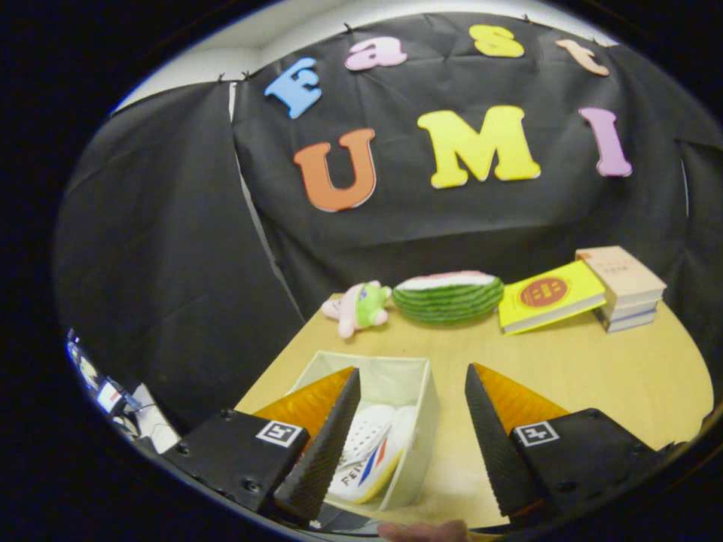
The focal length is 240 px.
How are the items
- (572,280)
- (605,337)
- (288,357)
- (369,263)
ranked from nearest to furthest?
(605,337) < (572,280) < (288,357) < (369,263)

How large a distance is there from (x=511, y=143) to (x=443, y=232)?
402 millimetres

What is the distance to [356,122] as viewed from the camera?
0.66 meters

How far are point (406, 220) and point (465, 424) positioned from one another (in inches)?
25.99

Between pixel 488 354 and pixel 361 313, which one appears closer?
pixel 488 354

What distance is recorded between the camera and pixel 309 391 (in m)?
0.12

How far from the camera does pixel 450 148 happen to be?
0.60 m

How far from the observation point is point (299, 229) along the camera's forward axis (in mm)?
886

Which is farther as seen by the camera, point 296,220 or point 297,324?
point 297,324

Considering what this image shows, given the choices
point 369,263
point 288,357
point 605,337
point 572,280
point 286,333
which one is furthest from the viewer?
point 286,333

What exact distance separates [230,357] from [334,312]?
548 mm

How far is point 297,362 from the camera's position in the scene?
0.60m

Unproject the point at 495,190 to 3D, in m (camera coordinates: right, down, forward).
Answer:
(0.386, -0.281, 0.604)

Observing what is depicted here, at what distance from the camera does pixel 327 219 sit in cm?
84.2

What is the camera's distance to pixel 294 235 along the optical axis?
2.959ft

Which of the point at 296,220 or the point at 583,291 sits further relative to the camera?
the point at 296,220

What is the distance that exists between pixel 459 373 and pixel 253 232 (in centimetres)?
92.8

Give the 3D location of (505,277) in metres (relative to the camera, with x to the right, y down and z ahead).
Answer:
(0.473, 0.024, 0.704)

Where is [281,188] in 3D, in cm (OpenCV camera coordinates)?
(-31.6, -34.7, 83.1)

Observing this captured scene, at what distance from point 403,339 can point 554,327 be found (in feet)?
1.27

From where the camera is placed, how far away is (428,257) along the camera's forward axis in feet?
2.53

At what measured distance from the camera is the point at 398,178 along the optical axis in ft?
2.28

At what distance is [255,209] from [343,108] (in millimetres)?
562
